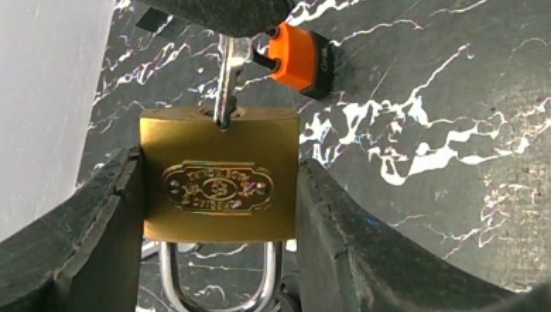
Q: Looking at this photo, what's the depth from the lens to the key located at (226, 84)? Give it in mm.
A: Approximately 136 mm.
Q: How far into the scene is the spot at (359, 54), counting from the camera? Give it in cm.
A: 41.2 cm, roughly.
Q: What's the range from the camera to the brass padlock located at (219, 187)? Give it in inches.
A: 5.5 in from the camera.
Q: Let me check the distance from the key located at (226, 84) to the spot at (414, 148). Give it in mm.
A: That's roughly 241 mm.
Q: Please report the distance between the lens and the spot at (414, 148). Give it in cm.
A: I'd estimate 35.9 cm.
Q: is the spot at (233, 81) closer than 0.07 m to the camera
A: No
